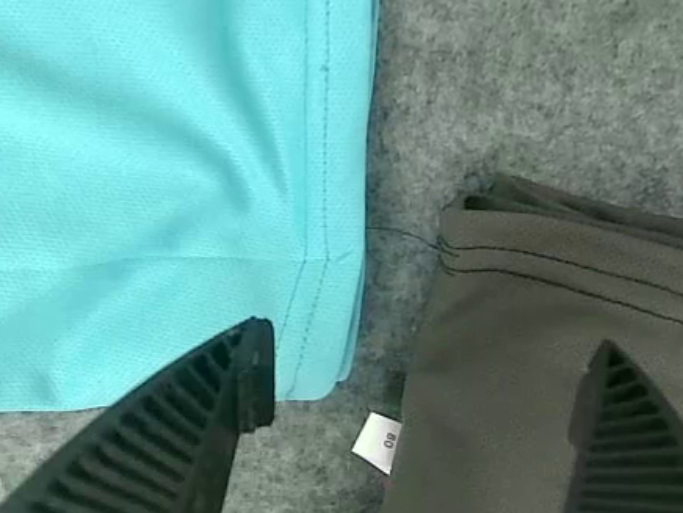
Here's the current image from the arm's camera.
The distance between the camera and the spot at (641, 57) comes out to 8.0 inches.
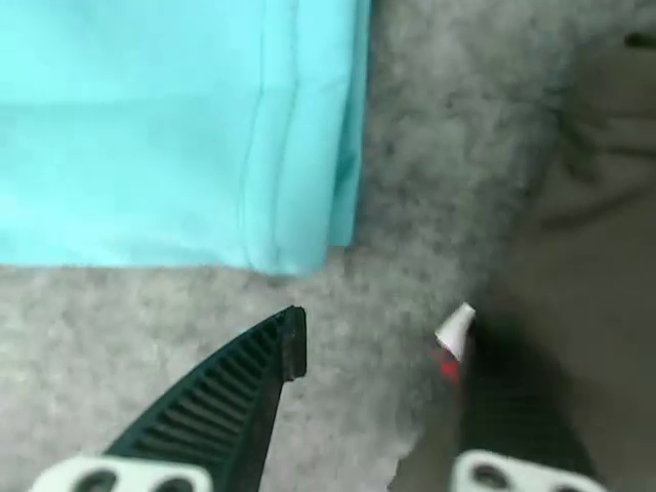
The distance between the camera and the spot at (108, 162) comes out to 4.4 inches.
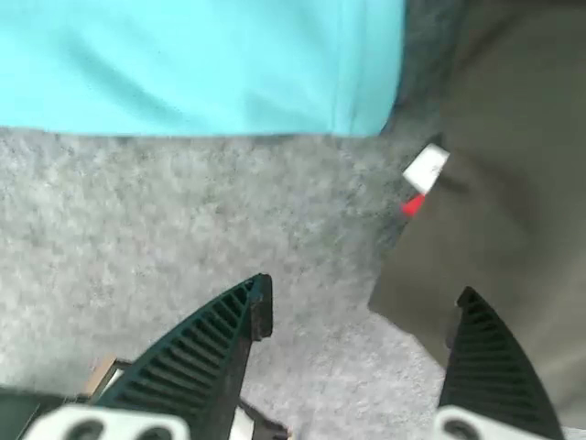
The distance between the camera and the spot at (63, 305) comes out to 9.2 inches.
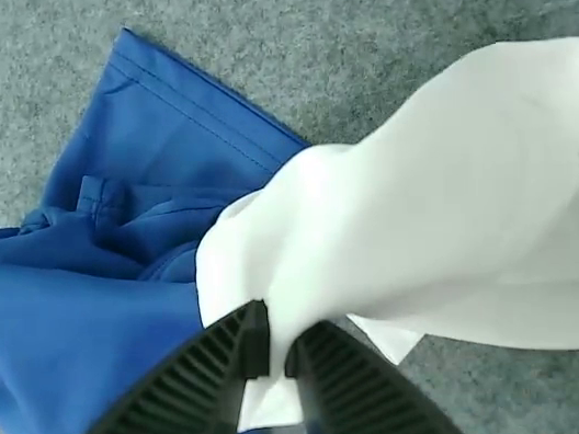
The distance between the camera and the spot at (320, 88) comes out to 8.4 inches.
